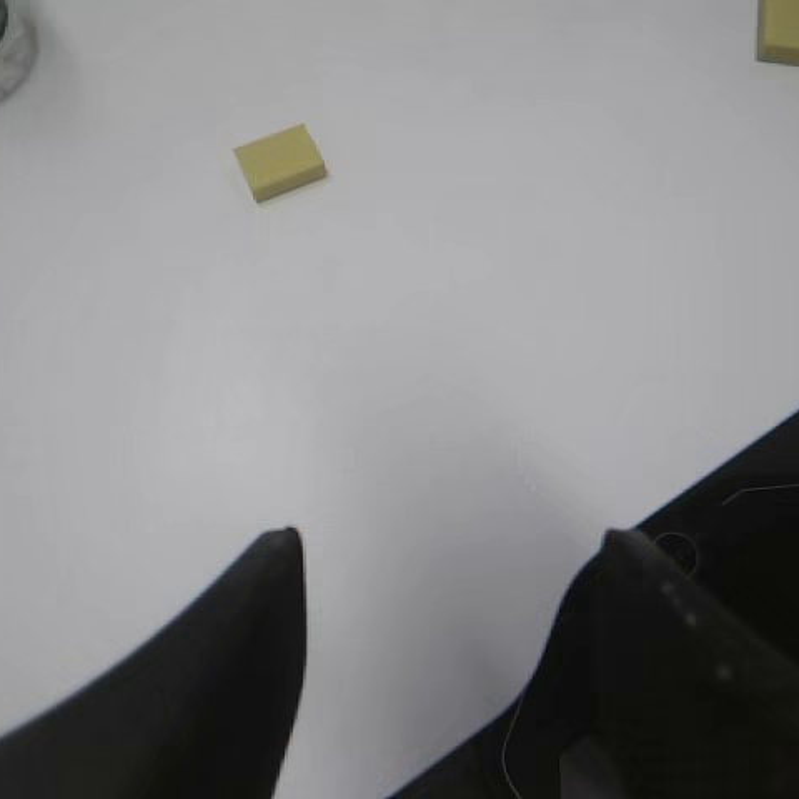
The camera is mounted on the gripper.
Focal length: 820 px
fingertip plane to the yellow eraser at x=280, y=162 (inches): 10
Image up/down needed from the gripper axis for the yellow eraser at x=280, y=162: up
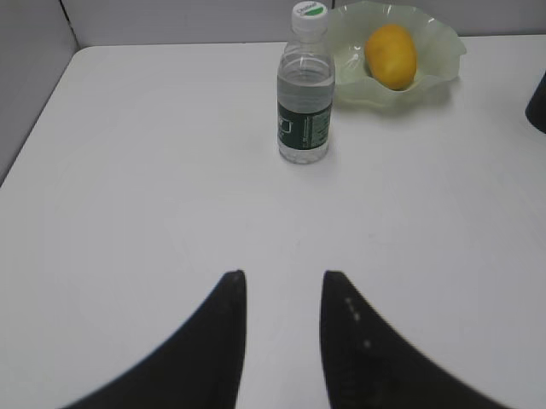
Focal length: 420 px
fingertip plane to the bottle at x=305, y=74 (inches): 12
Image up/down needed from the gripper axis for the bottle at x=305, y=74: up
